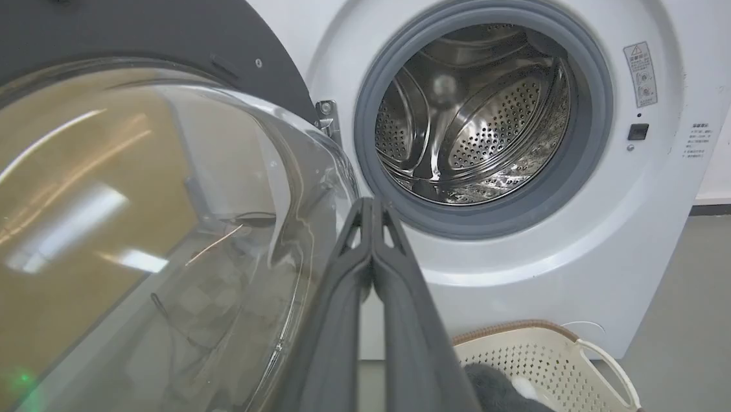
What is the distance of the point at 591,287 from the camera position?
0.501m

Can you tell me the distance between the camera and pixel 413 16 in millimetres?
350

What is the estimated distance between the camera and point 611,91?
1.187ft

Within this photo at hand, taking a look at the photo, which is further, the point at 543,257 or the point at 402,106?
the point at 402,106

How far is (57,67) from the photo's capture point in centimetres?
15.4

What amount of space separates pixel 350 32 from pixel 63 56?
285 millimetres

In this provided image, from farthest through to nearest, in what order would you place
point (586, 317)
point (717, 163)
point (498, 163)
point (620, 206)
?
point (717, 163), point (498, 163), point (586, 317), point (620, 206)

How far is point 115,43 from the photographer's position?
0.565ft

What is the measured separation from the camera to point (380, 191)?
0.472 m

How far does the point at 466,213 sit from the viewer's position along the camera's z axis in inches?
20.05

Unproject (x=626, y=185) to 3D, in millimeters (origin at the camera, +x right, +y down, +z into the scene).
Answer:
(371, -29, 424)

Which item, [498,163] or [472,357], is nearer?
[472,357]

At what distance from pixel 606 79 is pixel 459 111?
0.413 m

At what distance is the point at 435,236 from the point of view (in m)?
0.509

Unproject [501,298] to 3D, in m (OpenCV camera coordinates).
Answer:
(0.230, 0.157, 0.532)

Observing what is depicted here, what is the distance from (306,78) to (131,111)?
244 millimetres

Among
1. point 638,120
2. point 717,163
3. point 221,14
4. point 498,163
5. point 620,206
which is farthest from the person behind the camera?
point 717,163

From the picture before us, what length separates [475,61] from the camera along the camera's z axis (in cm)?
69.6

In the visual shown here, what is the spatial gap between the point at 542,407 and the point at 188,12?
633 millimetres

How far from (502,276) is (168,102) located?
50.7cm

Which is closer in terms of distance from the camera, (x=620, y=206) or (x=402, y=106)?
(x=620, y=206)

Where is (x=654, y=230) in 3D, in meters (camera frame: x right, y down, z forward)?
(0.422, 0.036, 0.434)

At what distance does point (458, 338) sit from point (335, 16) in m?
0.517
